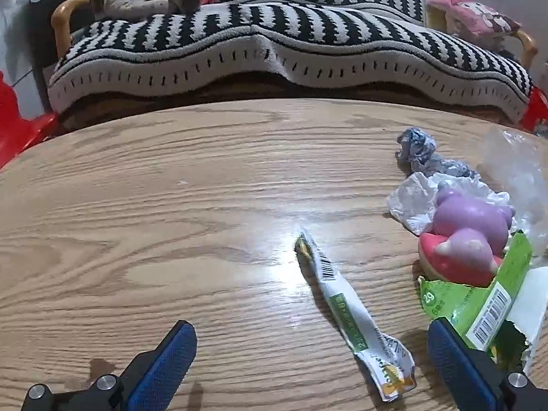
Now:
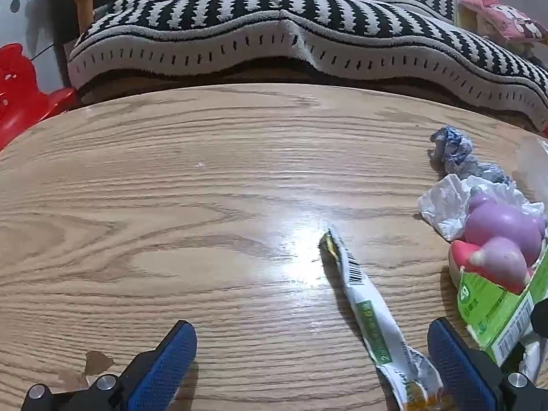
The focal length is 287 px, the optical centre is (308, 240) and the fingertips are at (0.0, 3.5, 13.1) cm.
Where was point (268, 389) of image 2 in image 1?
[257, 380]
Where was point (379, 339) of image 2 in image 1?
[354, 328]
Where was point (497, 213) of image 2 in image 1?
[463, 205]
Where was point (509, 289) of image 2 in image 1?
[478, 276]
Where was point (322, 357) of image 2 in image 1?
[303, 348]
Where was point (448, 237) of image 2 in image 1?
[417, 231]
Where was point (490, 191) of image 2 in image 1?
[456, 185]
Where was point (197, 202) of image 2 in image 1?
[181, 217]
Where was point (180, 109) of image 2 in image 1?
[159, 131]
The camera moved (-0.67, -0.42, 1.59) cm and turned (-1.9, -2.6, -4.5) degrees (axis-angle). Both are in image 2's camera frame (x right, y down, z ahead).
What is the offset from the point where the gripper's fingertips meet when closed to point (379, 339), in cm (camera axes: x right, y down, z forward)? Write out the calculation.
Match in image 1: (354, 328)
Lens distortion: too large to triangulate
Estimated depth ≈ 12.9 cm
Right of the camera ≈ 3.4 cm
Down from the camera ≈ 4.7 cm
Offset = (right, down, depth) - fingertips = (3.4, 4.7, 12.9) - (0.0, 3.5, 13.1) = (3.4, 1.2, -0.2) cm
Between the fingers? maybe
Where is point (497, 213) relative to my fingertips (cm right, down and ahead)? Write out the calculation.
Match in image 1: (463, 205)
Lens distortion: too large to triangulate
Estimated depth ≈ 14.1 cm
Right of the camera ≈ 11.1 cm
Down from the camera ≈ -1.6 cm
Offset = (right, down, depth) - fingertips = (11.1, -1.6, 14.1) - (0.0, 3.5, 13.1) = (11.1, -5.1, 1.0) cm
Between the fingers? no
